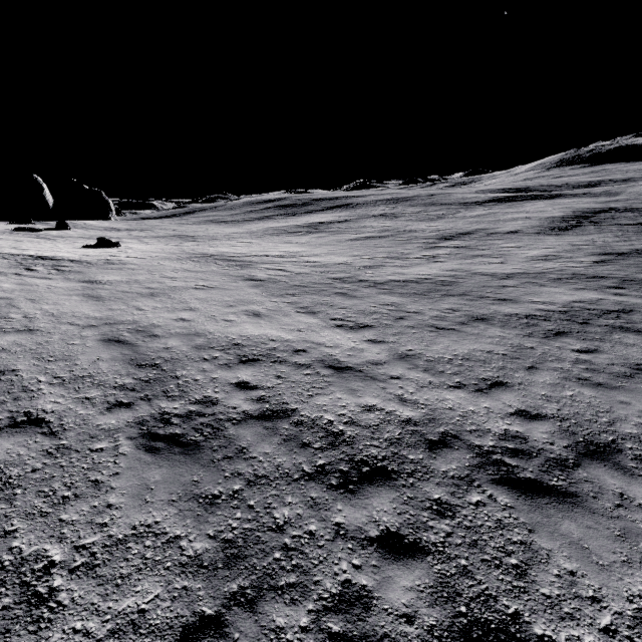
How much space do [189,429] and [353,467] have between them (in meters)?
2.93

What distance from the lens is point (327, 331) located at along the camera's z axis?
9938 mm

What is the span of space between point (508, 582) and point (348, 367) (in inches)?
191

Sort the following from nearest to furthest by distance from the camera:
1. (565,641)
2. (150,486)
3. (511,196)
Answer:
(565,641) → (150,486) → (511,196)

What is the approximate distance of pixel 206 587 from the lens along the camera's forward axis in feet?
11.8

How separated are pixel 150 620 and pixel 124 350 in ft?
20.0

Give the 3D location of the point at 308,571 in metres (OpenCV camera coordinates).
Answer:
(-0.15, 2.95, 3.79)

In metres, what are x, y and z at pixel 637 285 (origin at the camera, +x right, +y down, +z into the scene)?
(13.15, -1.48, 13.34)

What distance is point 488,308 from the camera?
1181 centimetres

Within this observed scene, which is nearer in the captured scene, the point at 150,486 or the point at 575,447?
the point at 150,486

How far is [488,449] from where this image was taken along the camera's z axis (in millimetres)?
5625

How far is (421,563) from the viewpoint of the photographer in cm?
392

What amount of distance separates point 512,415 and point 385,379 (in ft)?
8.61

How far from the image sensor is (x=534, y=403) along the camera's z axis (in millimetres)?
6824

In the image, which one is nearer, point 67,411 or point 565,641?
point 565,641

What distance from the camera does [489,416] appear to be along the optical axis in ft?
21.1

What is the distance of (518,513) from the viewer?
4.55m

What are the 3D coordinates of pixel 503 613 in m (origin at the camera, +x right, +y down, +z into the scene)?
(1.97, 3.17, 3.48)

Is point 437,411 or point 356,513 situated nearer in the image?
point 356,513

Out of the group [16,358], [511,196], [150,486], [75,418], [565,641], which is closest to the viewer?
[565,641]

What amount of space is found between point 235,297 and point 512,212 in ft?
121

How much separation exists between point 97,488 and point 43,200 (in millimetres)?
62515

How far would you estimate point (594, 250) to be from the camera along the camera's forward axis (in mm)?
19203
